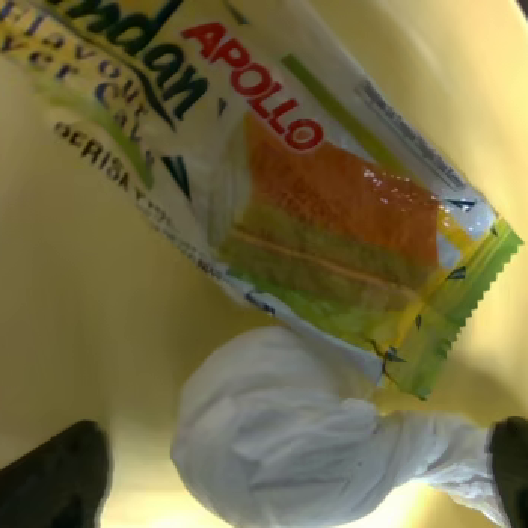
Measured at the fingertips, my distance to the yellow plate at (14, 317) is 6 cm.
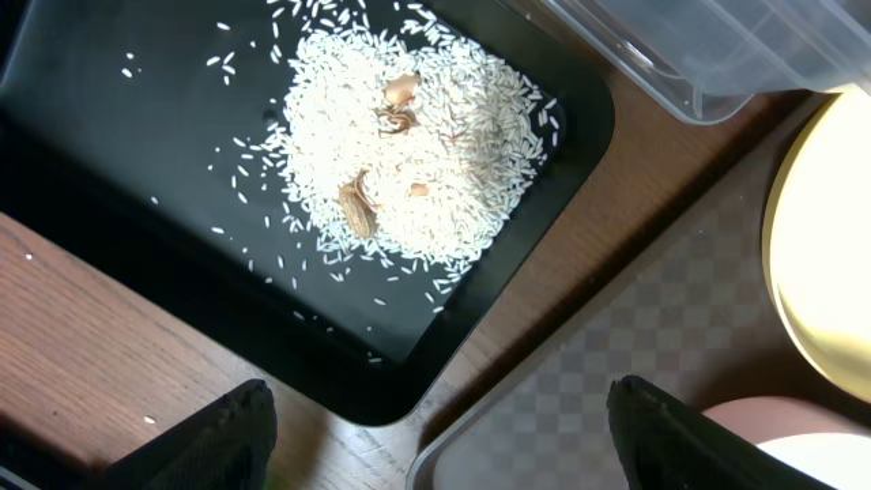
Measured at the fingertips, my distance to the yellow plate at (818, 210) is 22 cm.
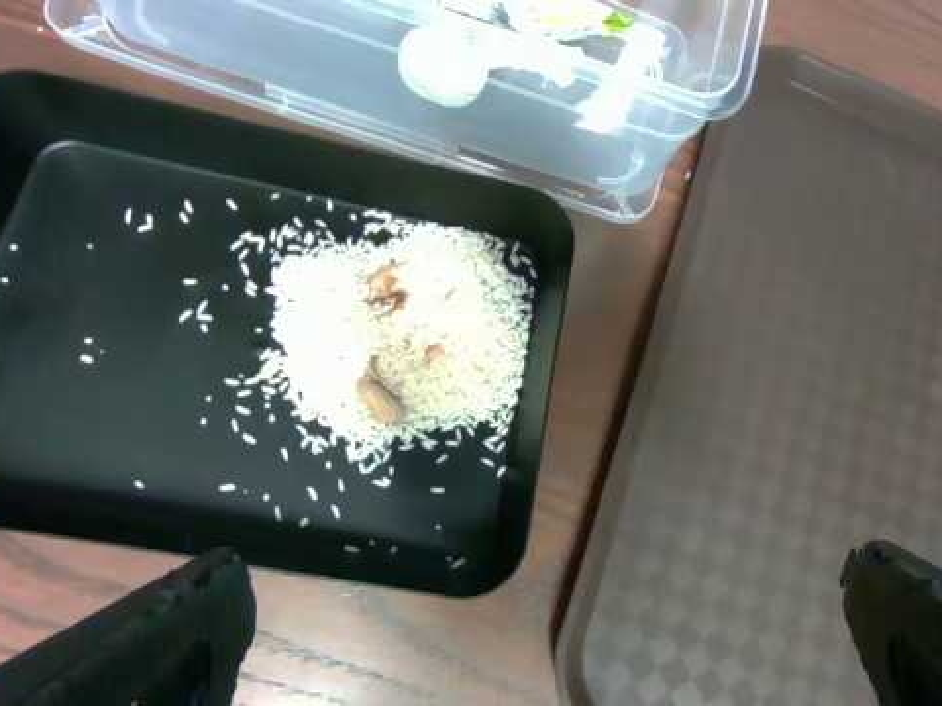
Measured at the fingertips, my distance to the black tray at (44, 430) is 28 cm.
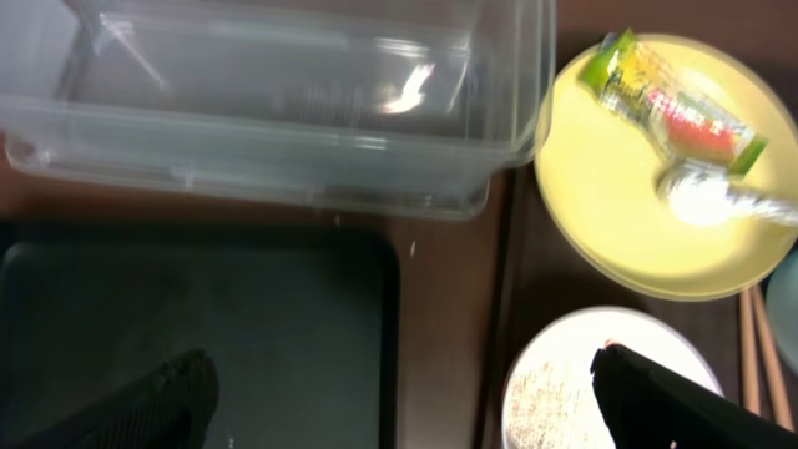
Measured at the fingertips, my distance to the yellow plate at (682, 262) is 26 cm.
